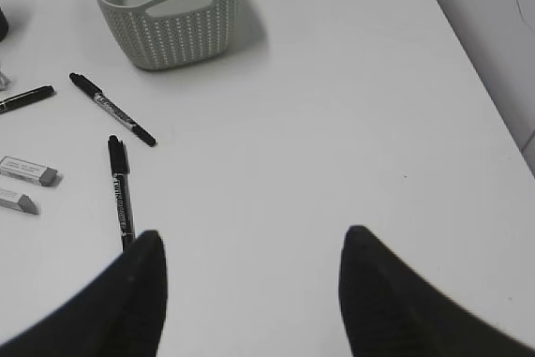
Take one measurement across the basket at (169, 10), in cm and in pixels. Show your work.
True size ≈ 13.3 cm
Opposite edges: (104, 14), (236, 14)
Size in the image = 236 - 104 = 132 px
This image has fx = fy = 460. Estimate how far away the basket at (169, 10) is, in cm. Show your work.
Depth = focal length × true size / size in the image = 460 × 13.3 / 132 = 46.3 cm
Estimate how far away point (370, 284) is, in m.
0.10
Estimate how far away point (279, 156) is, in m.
0.44
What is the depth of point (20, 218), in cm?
40.3
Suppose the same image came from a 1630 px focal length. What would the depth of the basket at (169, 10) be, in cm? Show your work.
Depth = focal length × true size / size in the image = 1630 × 13.3 / 132 = 164.2 cm
